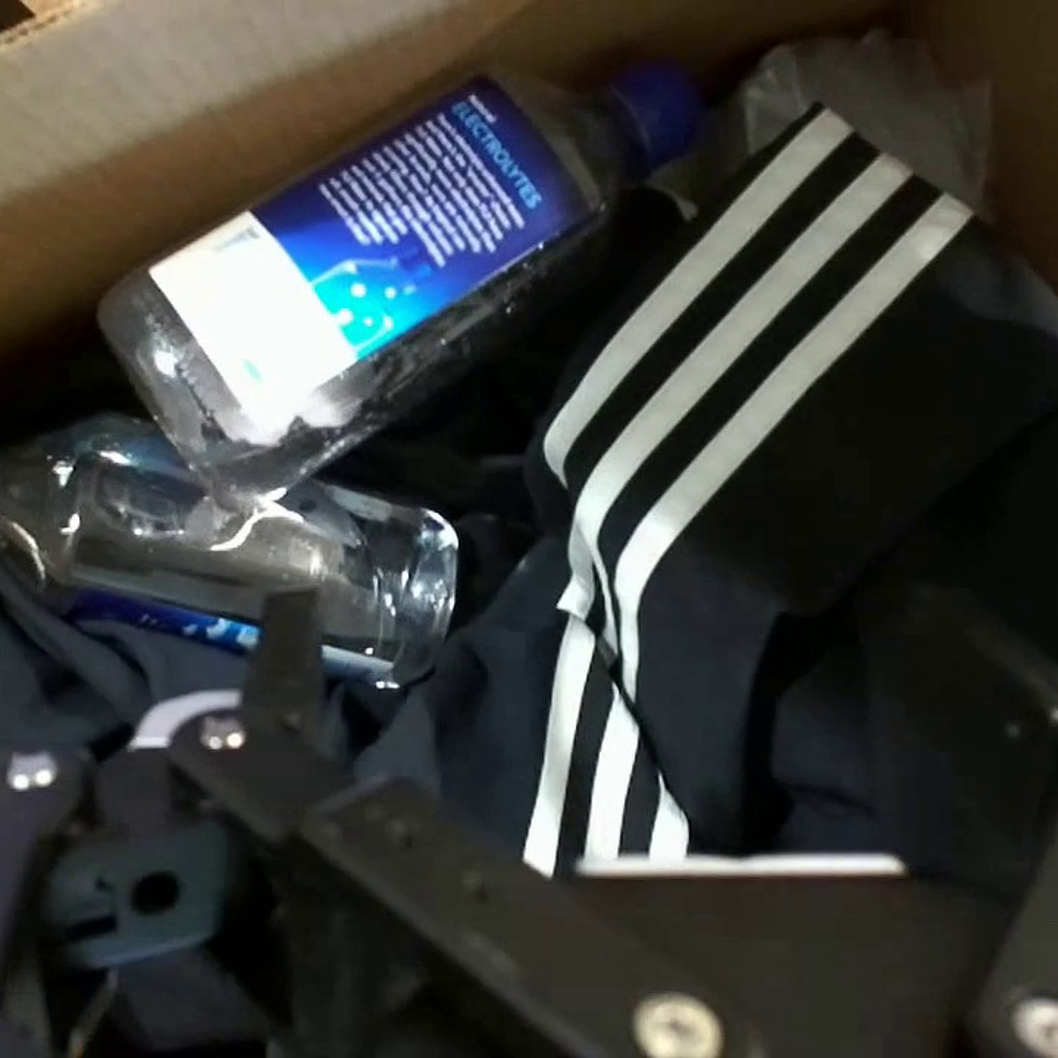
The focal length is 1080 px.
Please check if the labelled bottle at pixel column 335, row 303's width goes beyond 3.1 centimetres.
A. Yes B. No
A

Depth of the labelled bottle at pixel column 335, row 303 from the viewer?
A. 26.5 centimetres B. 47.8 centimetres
A

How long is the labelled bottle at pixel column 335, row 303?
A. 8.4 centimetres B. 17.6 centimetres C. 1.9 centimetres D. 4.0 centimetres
B

